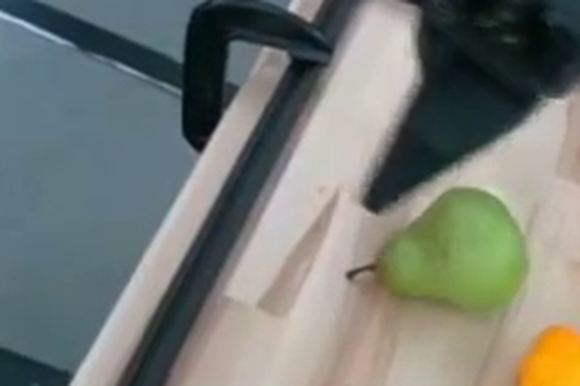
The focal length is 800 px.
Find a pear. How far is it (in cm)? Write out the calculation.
Location: (450, 259)
Edges: (412, 222), (492, 312)
Size in the image = √((492 − 412)² + (312 − 222)²) = 120 px
Actual size ≈ 7.2 cm
Depth = focal length × actual size / size in the image = 800 × 7.2 / 120 = 48.0 cm
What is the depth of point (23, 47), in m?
1.553
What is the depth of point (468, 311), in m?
0.510
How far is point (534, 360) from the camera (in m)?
0.466
